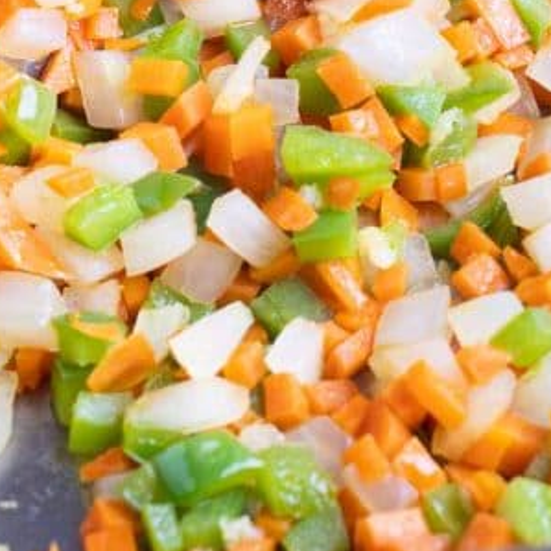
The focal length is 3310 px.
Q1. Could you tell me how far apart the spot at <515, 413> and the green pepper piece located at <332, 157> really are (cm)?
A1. 3.9 cm

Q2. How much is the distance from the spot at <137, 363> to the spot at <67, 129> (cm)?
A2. 3.8 cm

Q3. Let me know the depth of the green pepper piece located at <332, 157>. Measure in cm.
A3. 40.9 cm

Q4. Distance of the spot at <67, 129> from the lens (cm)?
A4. 42.4 cm

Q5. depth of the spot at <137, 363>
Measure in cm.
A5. 39.7 cm

